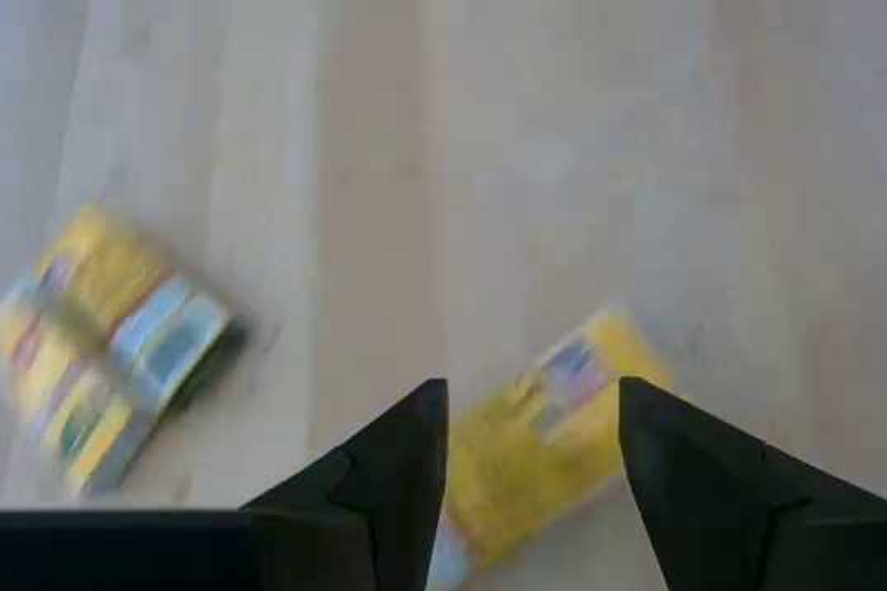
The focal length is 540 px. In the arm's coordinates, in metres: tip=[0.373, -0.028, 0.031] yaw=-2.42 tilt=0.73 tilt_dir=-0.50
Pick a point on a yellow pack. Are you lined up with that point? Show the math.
Yellow pack: at (535, 456)
Spot straight below the gripper: (553, 412)
Error right in the image: about -0.005 m
Error up in the image: about -0.010 m
Image right, in the arm's axes = (cos(yaw), sin(yaw)) = (cos(-2.42), sin(-2.42)) = (-0.751, -0.661)
Image up, in the arm's axes = (-sin(yaw), cos(yaw)) = (0.661, -0.751)
Move = error right * image right + error up * image up = -0.005 * (-0.751, -0.661) + (-0.010) * (0.661, -0.751) = (-0.003, 0.011) m
Target = tip + move = (0.373, -0.028) + (-0.003, 0.011) = (0.370, -0.017) m
Distance to move = sqrt((-0.003)^2 + 0.011^2) = 0.011 m
Lined up (within 0.02 m)? 0.011 < 0.02, so yes
